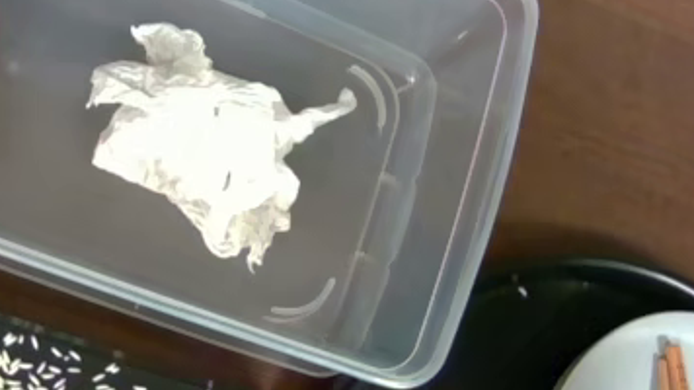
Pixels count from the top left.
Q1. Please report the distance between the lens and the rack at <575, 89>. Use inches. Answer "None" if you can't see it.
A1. None

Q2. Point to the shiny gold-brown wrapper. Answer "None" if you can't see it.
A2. None

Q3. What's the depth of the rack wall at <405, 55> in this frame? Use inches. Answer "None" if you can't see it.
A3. None

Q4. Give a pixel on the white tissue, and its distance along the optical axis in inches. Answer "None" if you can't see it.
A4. <199, 153>, 11.5 inches

